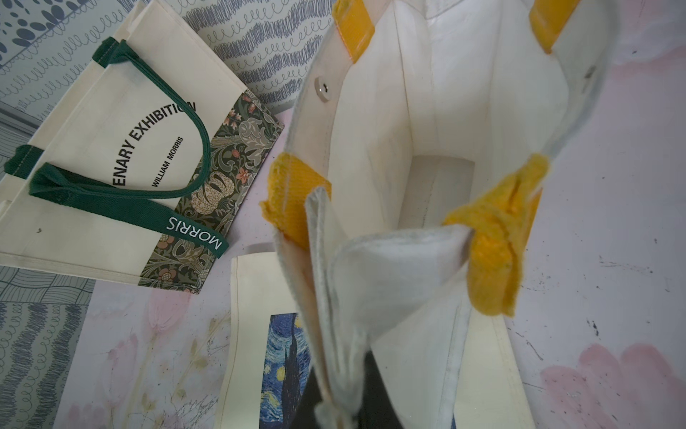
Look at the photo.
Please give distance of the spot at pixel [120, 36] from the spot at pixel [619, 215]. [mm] I get 643mm.
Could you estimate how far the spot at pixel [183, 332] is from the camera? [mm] Maybe 412mm.
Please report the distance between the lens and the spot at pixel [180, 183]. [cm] Approximately 38.0cm.
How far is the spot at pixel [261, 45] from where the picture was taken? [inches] Close to 17.0in.
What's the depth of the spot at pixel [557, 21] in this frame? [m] Close to 0.117m.
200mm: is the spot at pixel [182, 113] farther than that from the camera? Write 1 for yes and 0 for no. 1
